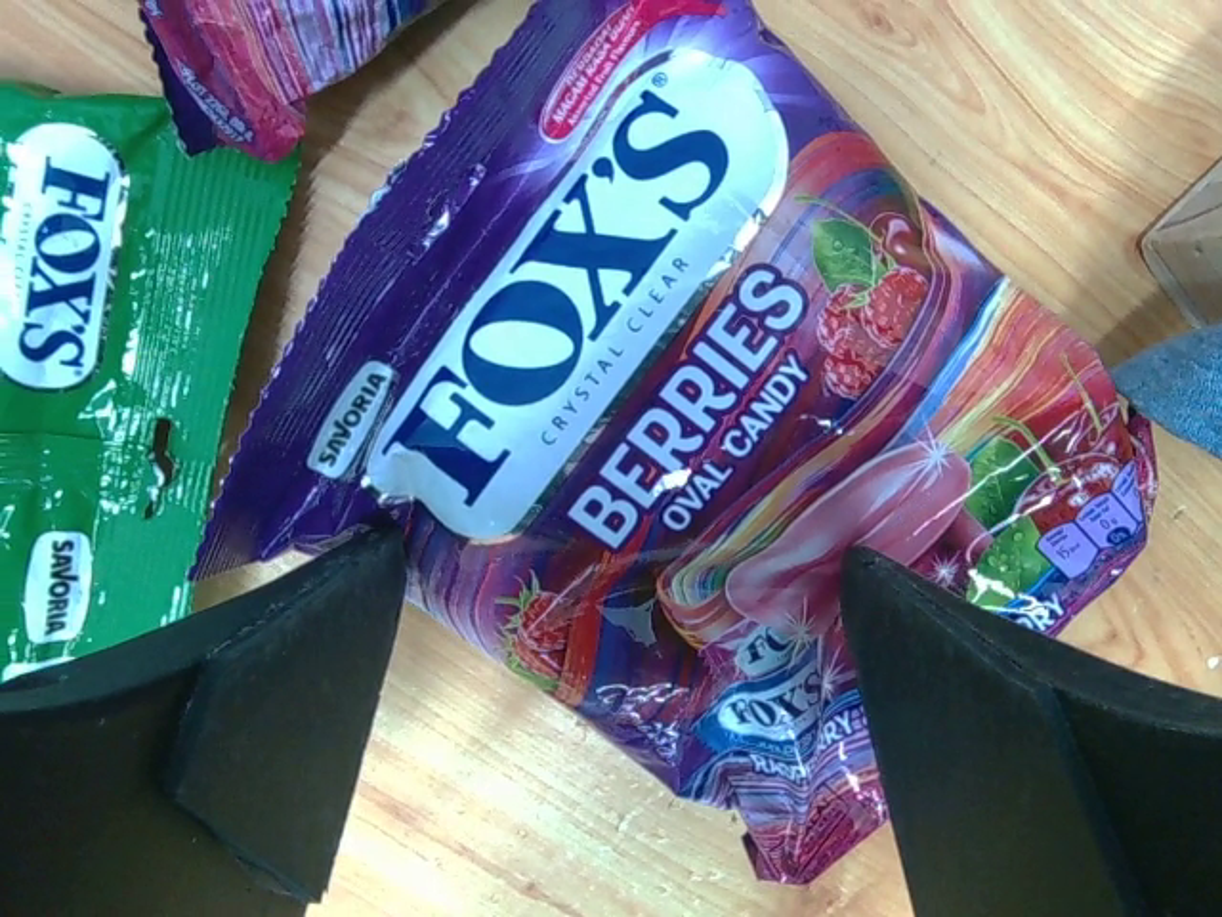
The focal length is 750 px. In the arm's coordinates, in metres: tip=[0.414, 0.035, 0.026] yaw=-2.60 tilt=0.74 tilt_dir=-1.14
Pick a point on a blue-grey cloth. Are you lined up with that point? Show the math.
Blue-grey cloth: pixel (1173, 381)
Spot straight below the gripper: (619, 558)
Offset right in the picture ≈ 0.102 m
Offset up in the picture ≈ 0.037 m
Picture right, in the arm's axes = (cos(yaw), sin(yaw)) = (cos(-2.60), sin(-2.60)) = (-0.857, -0.516)
Picture up, in the arm's axes = (-sin(yaw), cos(yaw)) = (0.516, -0.857)
Move = offset right × picture right + offset up × picture up = 0.102 × (-0.857, -0.516) + 0.037 × (0.516, -0.857) = (-0.068, -0.084) m
New position = tip + move = (0.414, 0.035) + (-0.068, -0.084) = (0.346, -0.049) m
Length of the move = √((-0.068)² + (-0.084)²) = 0.108 m
Lined up (within 0.02 m)? 0.108 ≥ 0.02, so no
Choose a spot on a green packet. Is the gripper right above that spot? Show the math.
Green packet: pixel (138, 243)
Spot straight below the gripper: (619, 558)
Offset right in the picture ≈ -0.085 m
Offset up in the picture ≈ 0.058 m
Picture right, in the arm's axes = (cos(yaw), sin(yaw)) = (cos(-2.60), sin(-2.60)) = (-0.857, -0.516)
Picture up, in the arm's axes = (-sin(yaw), cos(yaw)) = (0.516, -0.857)
Move = offset right × picture right + offset up × picture up = -0.085 × (-0.857, -0.516) + 0.058 × (0.516, -0.857) = (0.103, -0.006) m
New position = tip + move = (0.414, 0.035) + (0.103, -0.006) = (0.517, 0.029) m
Length of the move = √(0.103² + (-0.006)²) = 0.103 m
Lined up (within 0.02 m)? 0.103 ≥ 0.02, so no
